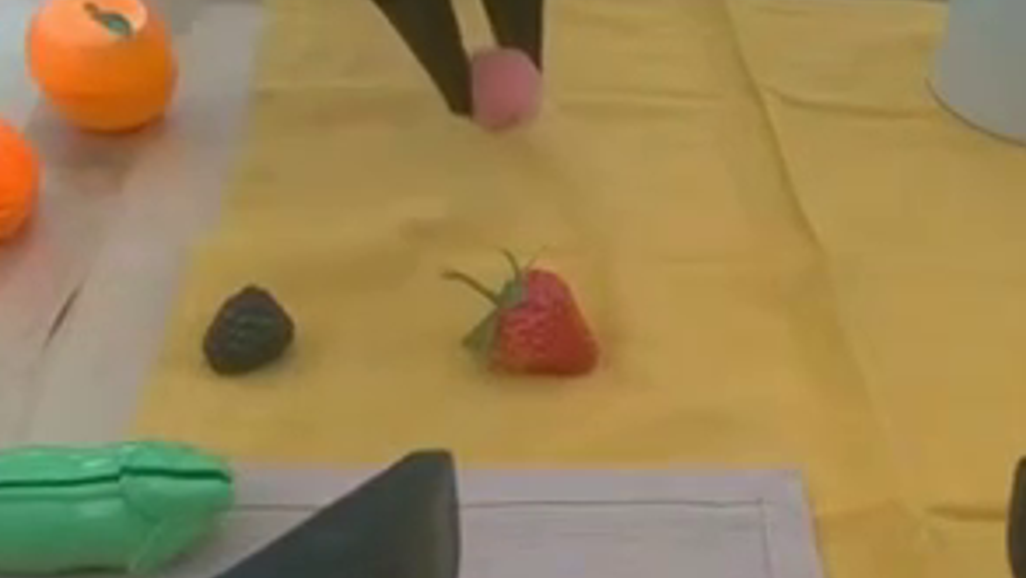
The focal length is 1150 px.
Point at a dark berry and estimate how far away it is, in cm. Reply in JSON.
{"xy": [250, 331], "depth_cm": 34.3}
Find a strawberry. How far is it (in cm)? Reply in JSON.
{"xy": [530, 338], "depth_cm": 34.6}
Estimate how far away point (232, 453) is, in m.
0.32
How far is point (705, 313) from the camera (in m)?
0.39
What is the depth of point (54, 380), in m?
0.34
